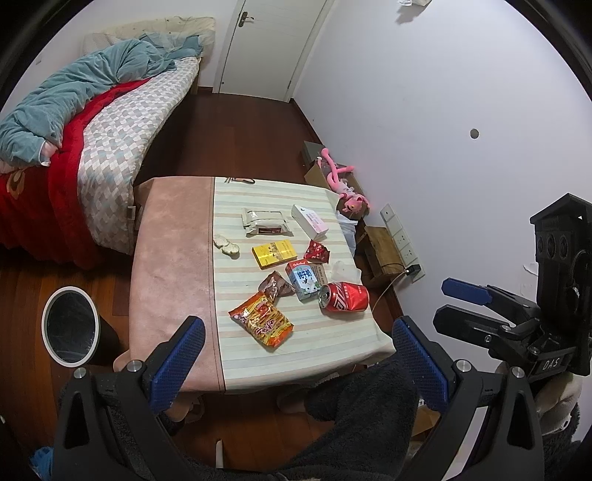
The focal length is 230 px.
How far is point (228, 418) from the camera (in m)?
0.598
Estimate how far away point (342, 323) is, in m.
0.446
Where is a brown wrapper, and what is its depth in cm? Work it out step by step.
Location: (278, 285)
Opposite edges: (265, 278), (283, 296)
Span in pixels = √((283 − 265)² + (296 − 278)²) = 25 px
True span ≈ 5.0 cm
Depth = focal length × true span ÷ span in pixels = 230 × 5.0 ÷ 25 = 46.0 cm
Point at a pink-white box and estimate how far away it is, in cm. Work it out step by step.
Location: (310, 222)
Opposite edges: (296, 205), (324, 239)
Span in pixels = √((324 − 296)² + (239 − 205)²) = 44 px
True span ≈ 11.1 cm
Depth = focal length × true span ÷ span in pixels = 230 × 11.1 ÷ 44 = 58.0 cm
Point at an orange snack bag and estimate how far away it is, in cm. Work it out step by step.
Location: (261, 320)
Opposite edges: (244, 302), (283, 341)
Span in pixels = √((283 − 244)² + (341 − 302)²) = 55 px
True span ≈ 9.9 cm
Depth = focal length × true span ÷ span in pixels = 230 × 9.9 ÷ 55 = 41.4 cm
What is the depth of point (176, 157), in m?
1.204
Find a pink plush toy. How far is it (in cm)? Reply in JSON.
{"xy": [355, 204], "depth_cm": 128.4}
